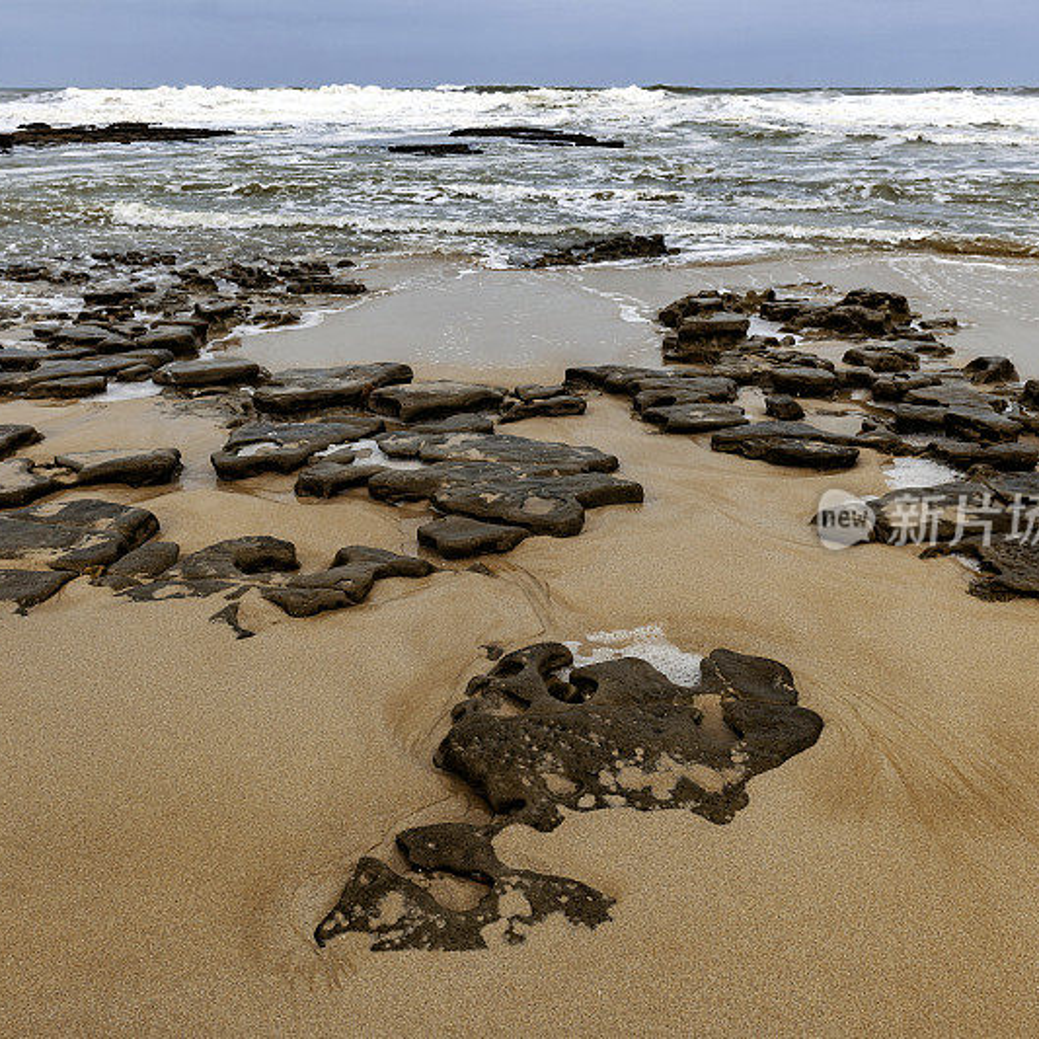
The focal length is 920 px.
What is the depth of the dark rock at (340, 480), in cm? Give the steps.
Endpoints: (300, 470), (384, 470)
True span ≈ 34.8 cm
Span in the image = 384 − 300 = 84 px
Depth = focal length × true span ÷ span in the image = 920 × 34.8 ÷ 84 = 381.1 cm
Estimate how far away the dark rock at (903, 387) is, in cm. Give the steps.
Endpoints: (870, 390), (942, 383)
True span ≈ 40.0 cm
Span in the image = √((942 − 870)² + (390 − 383)²) = 72 px
Depth = focal length × true span ÷ span in the image = 920 × 40.0 ÷ 72 = 511.1 cm
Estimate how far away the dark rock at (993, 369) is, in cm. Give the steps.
Endpoints: (961, 371), (1017, 371)
True span ≈ 32.4 cm
Span in the image = 1017 − 961 = 56 px
Depth = focal length × true span ÷ span in the image = 920 × 32.4 ÷ 56 = 532.3 cm
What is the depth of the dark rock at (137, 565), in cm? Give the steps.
Endpoints: (98, 586), (177, 544)
True span ≈ 29.6 cm
Span in the image = √((177 − 98)² + (586 − 544)²) = 89 px
Depth = focal length × true span ÷ span in the image = 920 × 29.6 ÷ 89 = 306.0 cm
